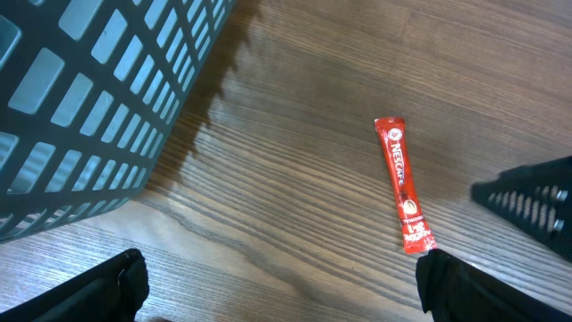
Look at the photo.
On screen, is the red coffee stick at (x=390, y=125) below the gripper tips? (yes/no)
No.
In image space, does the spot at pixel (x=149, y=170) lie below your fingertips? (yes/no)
No.
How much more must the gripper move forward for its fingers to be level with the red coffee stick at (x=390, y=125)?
About 246 mm along the axis.
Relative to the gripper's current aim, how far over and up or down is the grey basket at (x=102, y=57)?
Move 95 mm left and 55 mm up.
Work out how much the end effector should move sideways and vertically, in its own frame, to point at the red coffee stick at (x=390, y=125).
Move the gripper 118 mm right and 37 mm down.
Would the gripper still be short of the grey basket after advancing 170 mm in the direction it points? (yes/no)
No
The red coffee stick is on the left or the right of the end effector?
Pretty sure it's right.
